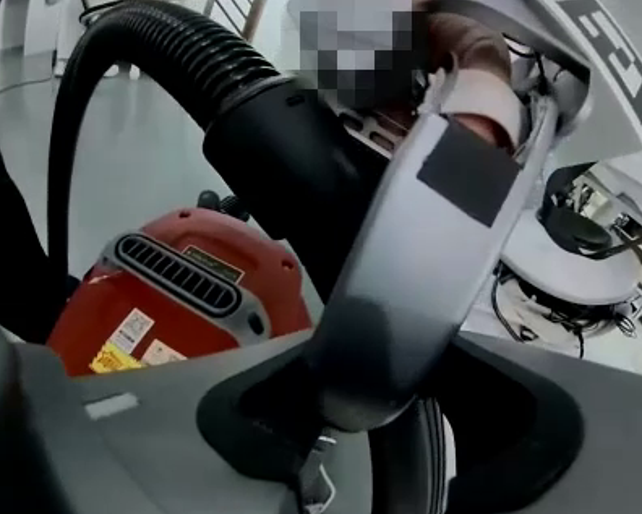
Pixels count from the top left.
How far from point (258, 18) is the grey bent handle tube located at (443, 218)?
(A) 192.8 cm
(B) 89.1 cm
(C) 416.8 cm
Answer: (C)
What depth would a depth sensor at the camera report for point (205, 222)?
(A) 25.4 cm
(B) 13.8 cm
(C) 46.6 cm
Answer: (A)
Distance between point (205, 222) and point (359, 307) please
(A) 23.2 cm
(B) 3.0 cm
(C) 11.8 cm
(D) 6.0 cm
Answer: (A)
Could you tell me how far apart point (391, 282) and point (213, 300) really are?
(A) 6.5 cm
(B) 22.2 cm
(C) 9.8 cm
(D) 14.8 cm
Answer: (D)
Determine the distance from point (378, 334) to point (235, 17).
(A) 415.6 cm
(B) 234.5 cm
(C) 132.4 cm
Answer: (A)
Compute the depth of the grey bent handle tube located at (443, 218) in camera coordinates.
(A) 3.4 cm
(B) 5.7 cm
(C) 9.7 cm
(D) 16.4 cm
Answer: (B)
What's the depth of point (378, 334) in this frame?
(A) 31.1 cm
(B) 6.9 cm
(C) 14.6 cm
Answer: (B)
